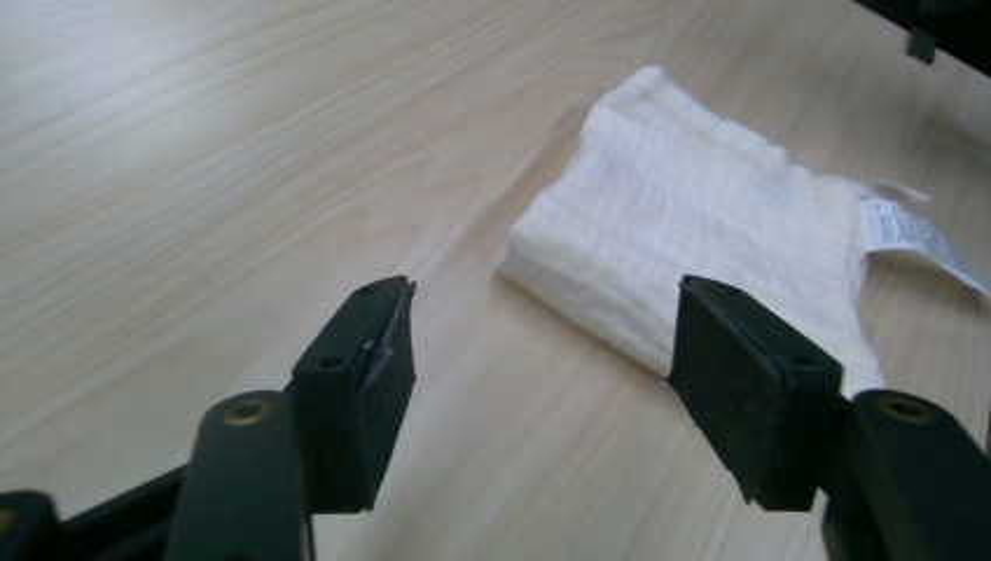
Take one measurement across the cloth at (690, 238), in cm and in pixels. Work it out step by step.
True span: about 13.8 cm
Opposite edges: (567, 168), (863, 337)
Span in the image = sqrt((863 - 567)^2 + (337 - 168)^2) = 341 px
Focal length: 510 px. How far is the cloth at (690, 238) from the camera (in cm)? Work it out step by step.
Depth = focal length * true span / span in the image = 510 * 13.8 / 341 = 20.6 cm
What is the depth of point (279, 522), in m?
0.051
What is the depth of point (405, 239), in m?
0.204
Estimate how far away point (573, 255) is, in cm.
17.8
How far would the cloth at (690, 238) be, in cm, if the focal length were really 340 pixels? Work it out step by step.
Depth = focal length * true span / span in the image = 340 * 13.8 / 341 = 13.8 cm
